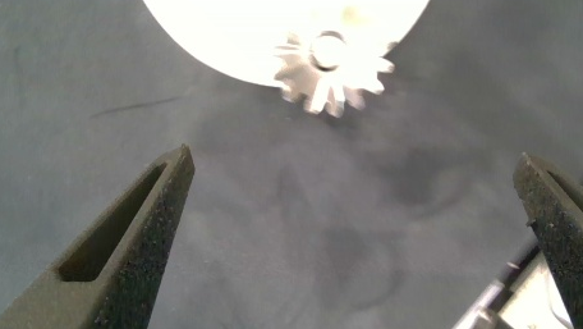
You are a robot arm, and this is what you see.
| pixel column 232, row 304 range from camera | 237 millimetres. |
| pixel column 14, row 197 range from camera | 208 millimetres. |
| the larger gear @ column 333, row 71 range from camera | 173 millimetres. |
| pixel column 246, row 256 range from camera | 231 millimetres. |
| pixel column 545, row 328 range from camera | 277 millimetres. |
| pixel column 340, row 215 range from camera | 231 millimetres. |
